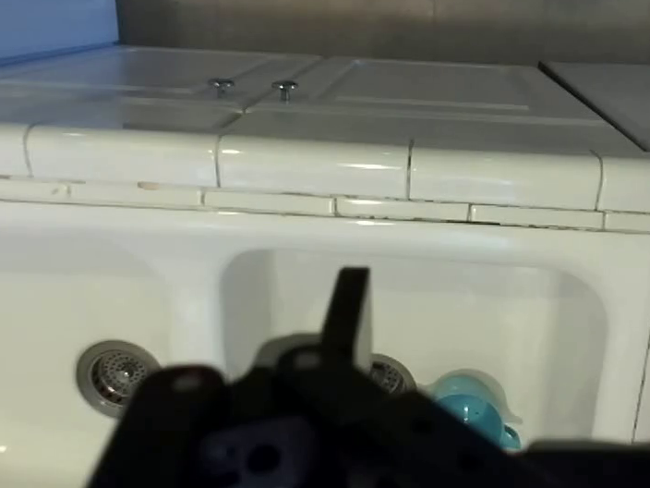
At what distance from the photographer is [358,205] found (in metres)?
0.570

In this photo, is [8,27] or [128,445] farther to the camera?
[8,27]

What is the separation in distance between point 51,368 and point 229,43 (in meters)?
0.616

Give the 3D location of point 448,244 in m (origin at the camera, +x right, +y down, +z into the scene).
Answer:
(0.104, 0.001, 0.565)

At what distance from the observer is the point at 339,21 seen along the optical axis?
3.886 ft

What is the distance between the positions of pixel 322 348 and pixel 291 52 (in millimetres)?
1154

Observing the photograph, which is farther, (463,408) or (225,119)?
(463,408)

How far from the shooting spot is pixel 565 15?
1.103 meters

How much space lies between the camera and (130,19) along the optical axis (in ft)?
4.099

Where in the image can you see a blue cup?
(473, 412)

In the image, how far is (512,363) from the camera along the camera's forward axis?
805 millimetres

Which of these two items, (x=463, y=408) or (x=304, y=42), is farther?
(x=304, y=42)

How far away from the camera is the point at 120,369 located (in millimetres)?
946

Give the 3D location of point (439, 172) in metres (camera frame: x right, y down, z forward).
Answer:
(0.093, -0.059, 0.546)

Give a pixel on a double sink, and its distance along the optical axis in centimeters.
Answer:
[633, 299], 55.8 centimeters

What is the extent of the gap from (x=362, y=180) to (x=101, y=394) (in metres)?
0.579

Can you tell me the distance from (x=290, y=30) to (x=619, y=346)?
84.8 centimetres

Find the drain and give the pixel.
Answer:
(391, 373)

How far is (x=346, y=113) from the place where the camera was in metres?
0.701

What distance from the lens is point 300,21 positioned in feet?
3.928
